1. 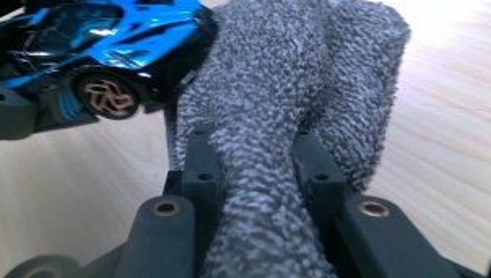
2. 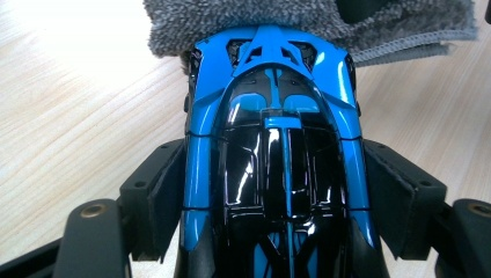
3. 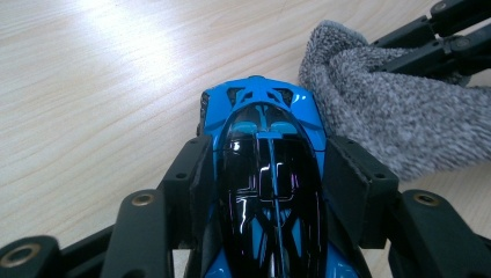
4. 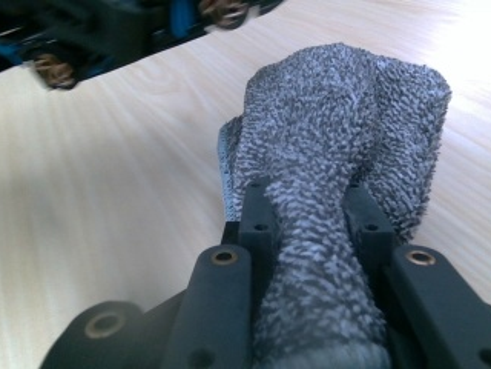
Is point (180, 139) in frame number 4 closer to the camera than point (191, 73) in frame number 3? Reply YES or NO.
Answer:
NO.
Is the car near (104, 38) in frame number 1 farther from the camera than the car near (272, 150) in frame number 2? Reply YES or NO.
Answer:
YES.
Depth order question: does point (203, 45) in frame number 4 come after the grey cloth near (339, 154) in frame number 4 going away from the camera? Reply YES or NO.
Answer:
YES.
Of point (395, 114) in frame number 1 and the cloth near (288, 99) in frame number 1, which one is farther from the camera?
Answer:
Point (395, 114) in frame number 1.
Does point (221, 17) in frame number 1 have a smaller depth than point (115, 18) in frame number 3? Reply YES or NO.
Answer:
YES.
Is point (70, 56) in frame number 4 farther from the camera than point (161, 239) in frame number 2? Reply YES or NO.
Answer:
YES.
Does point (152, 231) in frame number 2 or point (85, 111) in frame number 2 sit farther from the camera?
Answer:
Point (85, 111) in frame number 2.
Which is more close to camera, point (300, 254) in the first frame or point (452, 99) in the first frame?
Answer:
Point (300, 254) in the first frame.
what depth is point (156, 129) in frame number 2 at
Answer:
8.1 in.
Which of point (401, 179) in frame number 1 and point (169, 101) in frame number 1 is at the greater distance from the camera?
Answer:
Point (401, 179) in frame number 1.
